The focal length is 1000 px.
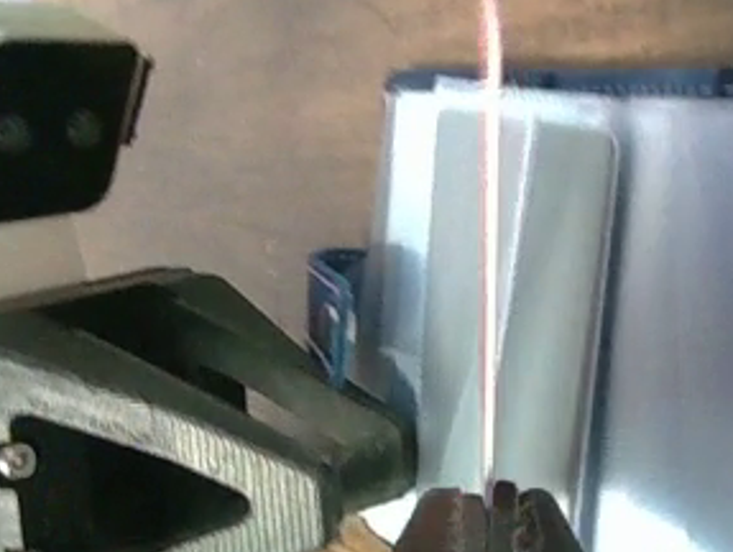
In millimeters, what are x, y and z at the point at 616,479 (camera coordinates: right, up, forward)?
(38, -30, 149)

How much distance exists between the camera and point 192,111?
357 mm

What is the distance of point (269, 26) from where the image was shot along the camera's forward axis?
0.294 meters

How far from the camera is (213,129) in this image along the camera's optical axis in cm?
33.8

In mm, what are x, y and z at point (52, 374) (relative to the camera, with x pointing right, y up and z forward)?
(-58, -18, 196)

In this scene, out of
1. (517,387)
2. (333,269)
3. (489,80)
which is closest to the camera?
(517,387)

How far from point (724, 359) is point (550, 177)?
41 mm

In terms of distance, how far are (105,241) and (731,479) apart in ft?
1.232

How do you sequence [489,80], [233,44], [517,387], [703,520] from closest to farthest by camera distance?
1. [703,520]
2. [517,387]
3. [489,80]
4. [233,44]

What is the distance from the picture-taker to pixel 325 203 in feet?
0.853

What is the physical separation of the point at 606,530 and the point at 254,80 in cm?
19.5

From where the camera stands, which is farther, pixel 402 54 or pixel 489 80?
pixel 402 54

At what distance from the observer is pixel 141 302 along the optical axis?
23.6 centimetres

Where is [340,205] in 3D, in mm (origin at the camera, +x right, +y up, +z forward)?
(-6, 18, 252)

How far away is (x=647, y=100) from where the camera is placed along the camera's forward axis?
142 millimetres

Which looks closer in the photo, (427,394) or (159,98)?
(427,394)

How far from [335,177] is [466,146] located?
0.260 feet

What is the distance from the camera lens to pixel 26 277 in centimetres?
23.3

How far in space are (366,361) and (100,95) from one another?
8.3 cm

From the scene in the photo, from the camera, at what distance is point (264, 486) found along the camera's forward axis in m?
0.185

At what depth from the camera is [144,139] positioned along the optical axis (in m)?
0.410

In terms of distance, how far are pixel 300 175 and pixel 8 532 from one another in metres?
0.116

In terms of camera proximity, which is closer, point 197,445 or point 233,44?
point 197,445
